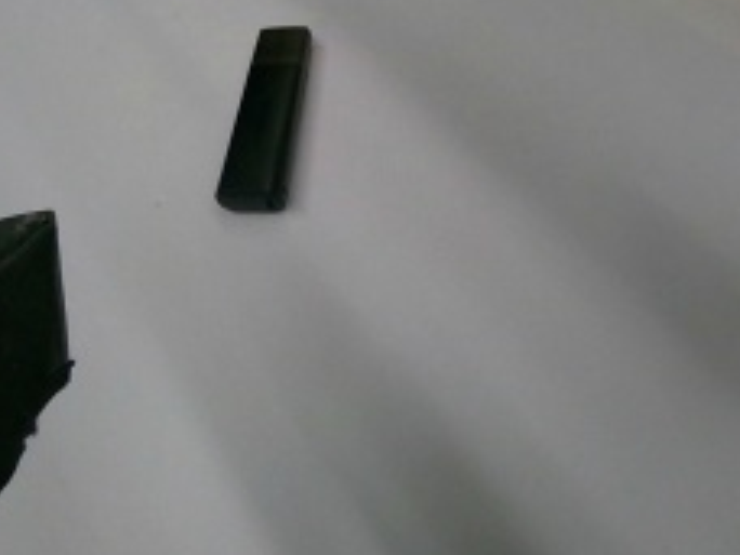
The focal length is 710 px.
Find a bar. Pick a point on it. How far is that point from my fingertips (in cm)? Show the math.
Where the fingertips would meet: pixel (392, 222), depth ≈ 11.2 cm
Bar: pixel (261, 118), depth ≈ 19.5 cm
Ahead = object depth - fingertip depth = 19.5 - 11.2 = 8.3 cm
Right of the fingertips ≈ -3.0 cm
Down from the fingertips ≈ -2.4 cm
Total distance = √(ahead² + right² + down²) = √(8.3² + (-3.0)² + (-2.4)²) = 9.1 cm
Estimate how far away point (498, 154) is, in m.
0.185
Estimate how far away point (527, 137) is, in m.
0.186
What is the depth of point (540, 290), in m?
0.163
